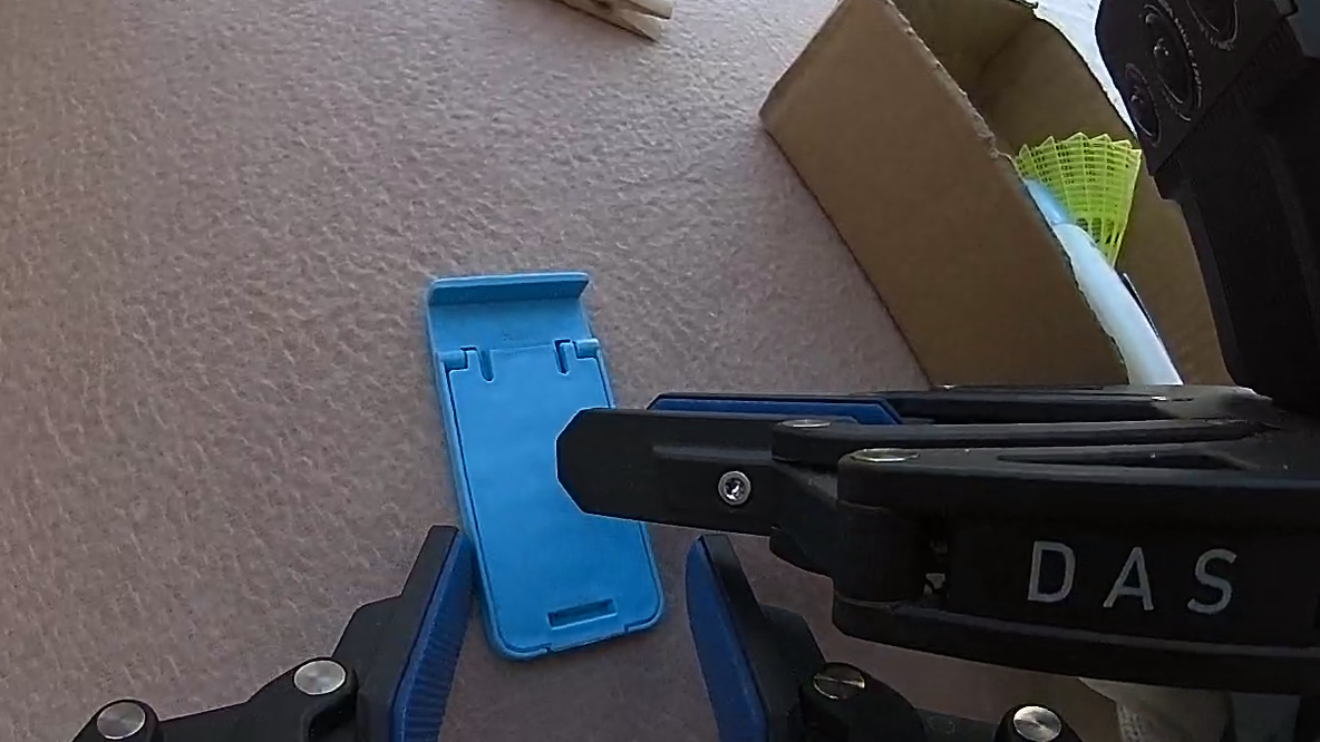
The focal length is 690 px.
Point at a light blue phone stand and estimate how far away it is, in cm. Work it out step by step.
Position in the image: (543, 466)
Edges: (494, 276), (582, 646)
Span in the image = √((582 - 494)² + (646 - 276)²) = 380 px
Physical span ≈ 7.9 cm
Distance = focal length · physical span / span in the image = 690 · 7.9 / 380 = 14.3 cm
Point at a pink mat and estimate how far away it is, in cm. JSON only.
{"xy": [130, 276], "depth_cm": 12.5}
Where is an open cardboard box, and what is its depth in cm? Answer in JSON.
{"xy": [900, 143], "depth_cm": 16.9}
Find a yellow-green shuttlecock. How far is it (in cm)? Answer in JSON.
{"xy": [1084, 176], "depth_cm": 20.8}
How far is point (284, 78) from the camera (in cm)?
15.9
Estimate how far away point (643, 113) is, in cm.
19.6
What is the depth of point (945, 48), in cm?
22.8
